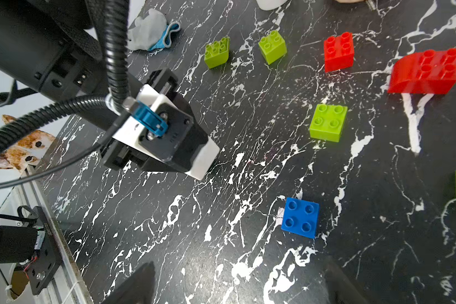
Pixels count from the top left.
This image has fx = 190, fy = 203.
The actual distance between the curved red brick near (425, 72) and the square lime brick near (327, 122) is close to four inches.
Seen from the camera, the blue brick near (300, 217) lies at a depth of seven inches.
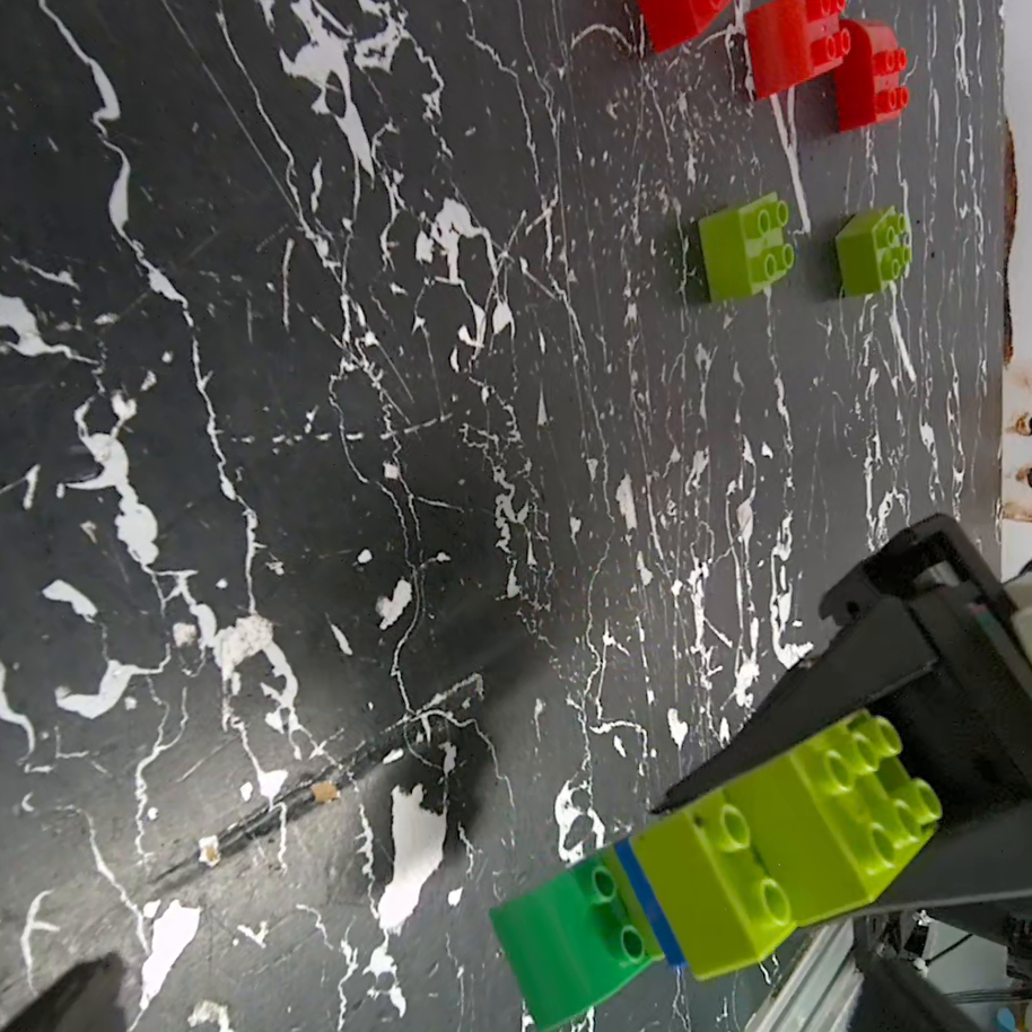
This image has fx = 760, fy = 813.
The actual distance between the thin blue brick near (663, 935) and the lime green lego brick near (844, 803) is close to two inches.
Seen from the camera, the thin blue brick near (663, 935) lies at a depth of seven inches.
